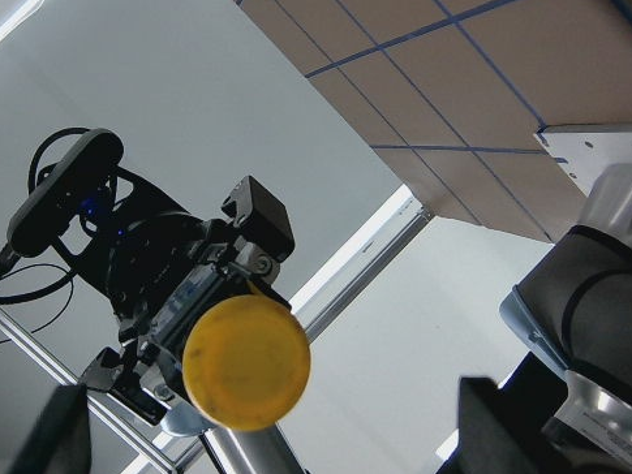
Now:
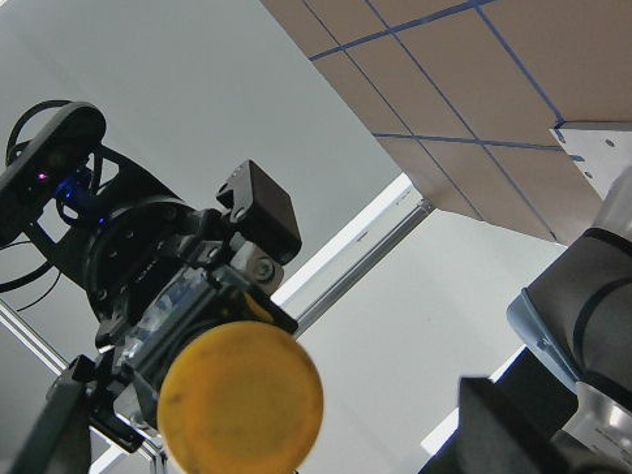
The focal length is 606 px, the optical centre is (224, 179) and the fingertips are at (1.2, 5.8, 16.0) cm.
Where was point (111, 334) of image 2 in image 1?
[134, 326]
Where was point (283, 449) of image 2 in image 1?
[279, 393]
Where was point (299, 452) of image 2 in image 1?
[291, 396]
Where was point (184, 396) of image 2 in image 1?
[202, 351]
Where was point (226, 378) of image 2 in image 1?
[234, 337]
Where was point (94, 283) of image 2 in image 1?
[116, 286]
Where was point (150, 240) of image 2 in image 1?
[164, 248]
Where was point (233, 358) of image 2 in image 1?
[239, 322]
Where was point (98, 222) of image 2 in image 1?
[117, 234]
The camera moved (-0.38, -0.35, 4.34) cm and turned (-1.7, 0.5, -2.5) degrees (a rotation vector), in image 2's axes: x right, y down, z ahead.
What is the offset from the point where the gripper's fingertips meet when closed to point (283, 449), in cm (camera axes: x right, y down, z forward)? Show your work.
Match in image 1: (279, 393)
Lens distortion: small
Without the rotation = (279, 393) rotated by (1.7, -0.5, 2.5) degrees = (264, 375)
Disparity in y = 375 - 449 = -74 px
Pixels from centre = 375 - 179 = 196 px
Depth = (focal length * move down - pixels from centre * move ahead) / disparity = (606 * (-0.35) - 196 * 4.34) / (-74) = (-212.1 - 850.64) / (-74) = -1062.74 / (-74) = 14.4 cm
Right of the camera = (x - centre x) * depth / focal length = (283 - 224) * 14.4 / 606 = 1.4 cm
Down from the camera = (y - centre y) * depth / focal length = (449 - 179) * 14.4 / 606 = 6.4 cm
Offset = (right, down, depth) - fingertips = (1.4, 6.4, 14.4) - (1.2, 5.8, 16.0) = (0.2, 0.6, -1.6) cm
Between the fingers? yes
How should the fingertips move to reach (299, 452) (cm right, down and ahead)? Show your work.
Match in image 1: (291, 396)
Lens distortion: small
Without the rotation = (291, 396) rotated by (1.7, -0.5, 2.5) degrees = (276, 378)
Disparity in y = 378 - 452 = -74 px
Pixels from centre = 378 - 179 = 199 px
Depth = (focal length * move down - pixels from centre * move ahead) / disparity = (606 * (-0.35) - 199 * 4.34) / (-74) = (-212.1 - 863.66) / (-74) = -1075.76 / (-74) = 14.5 cm
Right of the camera = (x - centre x) * depth / focal length = (299 - 224) * 14.5 / 606 = 1.8 cm
Down from the camera = (y - centre y) * depth / focal length = (452 - 179) * 14.5 / 606 = 6.5 cm
Offset = (right, down, depth) - fingertips = (1.8, 6.5, 14.5) - (1.2, 5.8, 16.0) = (0.6, 0.7, -1.5) cm
Between the fingers? yes
